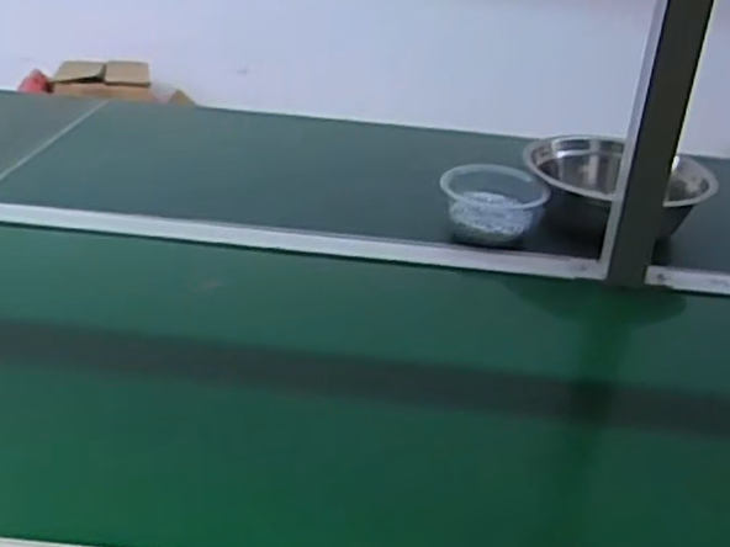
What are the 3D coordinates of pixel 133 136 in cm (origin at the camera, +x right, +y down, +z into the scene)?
(-32.9, -19.6, 120.5)

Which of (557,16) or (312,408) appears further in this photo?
(557,16)

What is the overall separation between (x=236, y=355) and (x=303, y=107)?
1360 mm

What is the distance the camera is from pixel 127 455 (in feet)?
3.85

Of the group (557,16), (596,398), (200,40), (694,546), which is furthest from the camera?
(200,40)

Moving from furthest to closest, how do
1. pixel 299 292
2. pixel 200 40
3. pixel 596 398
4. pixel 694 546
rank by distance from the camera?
1. pixel 200 40
2. pixel 299 292
3. pixel 596 398
4. pixel 694 546

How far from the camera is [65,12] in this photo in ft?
8.27

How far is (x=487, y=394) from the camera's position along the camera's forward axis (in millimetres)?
952

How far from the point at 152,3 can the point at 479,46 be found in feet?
3.41

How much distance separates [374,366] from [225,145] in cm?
41.4

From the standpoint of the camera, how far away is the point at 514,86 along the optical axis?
1905 mm

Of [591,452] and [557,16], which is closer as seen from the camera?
[591,452]

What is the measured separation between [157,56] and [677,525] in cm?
212.1

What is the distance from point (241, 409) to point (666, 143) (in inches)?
25.92

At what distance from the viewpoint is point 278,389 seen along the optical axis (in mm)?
1106

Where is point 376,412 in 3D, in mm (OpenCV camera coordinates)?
(15, 174, 1042)

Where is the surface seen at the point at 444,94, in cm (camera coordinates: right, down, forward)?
(19.9, -45.0, 207.8)

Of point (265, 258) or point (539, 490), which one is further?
point (265, 258)

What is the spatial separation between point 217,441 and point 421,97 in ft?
4.08

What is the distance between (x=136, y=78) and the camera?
85.98 inches

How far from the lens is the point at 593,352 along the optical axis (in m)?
0.85

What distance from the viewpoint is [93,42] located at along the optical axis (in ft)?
8.30

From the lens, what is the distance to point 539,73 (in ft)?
6.04
